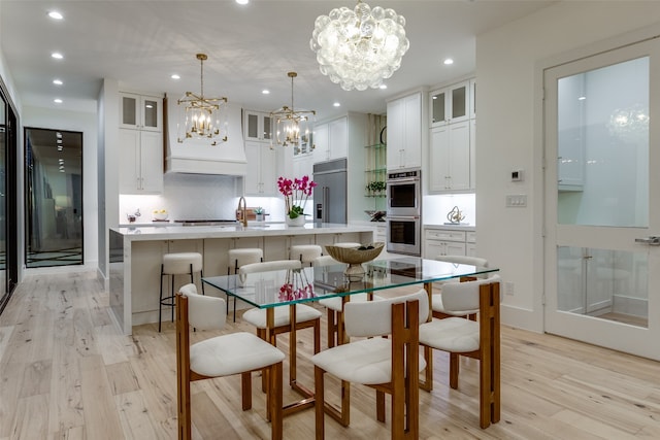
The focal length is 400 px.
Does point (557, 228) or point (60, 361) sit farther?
point (557, 228)

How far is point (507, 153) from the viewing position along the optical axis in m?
3.84

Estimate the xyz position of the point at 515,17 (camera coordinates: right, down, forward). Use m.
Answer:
(1.69, -1.86, 3.71)

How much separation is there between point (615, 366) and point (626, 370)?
8cm

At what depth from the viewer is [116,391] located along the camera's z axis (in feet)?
8.04

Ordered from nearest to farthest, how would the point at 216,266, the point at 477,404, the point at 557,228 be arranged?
the point at 477,404, the point at 557,228, the point at 216,266

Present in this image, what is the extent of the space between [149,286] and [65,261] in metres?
4.59

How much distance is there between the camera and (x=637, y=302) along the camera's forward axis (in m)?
3.04

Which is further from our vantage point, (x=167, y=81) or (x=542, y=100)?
(x=167, y=81)

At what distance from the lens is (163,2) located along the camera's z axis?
3473mm

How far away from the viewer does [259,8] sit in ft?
11.8

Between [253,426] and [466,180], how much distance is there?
4271mm

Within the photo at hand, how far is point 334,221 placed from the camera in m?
7.64

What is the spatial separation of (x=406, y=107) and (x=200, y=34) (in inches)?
126

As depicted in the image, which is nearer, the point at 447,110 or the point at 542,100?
the point at 542,100

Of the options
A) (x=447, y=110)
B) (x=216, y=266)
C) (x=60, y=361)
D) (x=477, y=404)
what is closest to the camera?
(x=477, y=404)

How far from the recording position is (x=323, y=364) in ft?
5.70

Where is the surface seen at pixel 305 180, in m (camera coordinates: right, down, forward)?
(-0.25, -0.40, 4.09)

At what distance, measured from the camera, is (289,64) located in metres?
4.97

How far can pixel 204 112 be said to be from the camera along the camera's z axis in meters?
4.57

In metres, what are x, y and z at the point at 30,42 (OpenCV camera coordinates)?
(-3.14, -1.86, 4.25)

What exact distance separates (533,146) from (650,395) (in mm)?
2094

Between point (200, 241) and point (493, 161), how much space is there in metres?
3.03
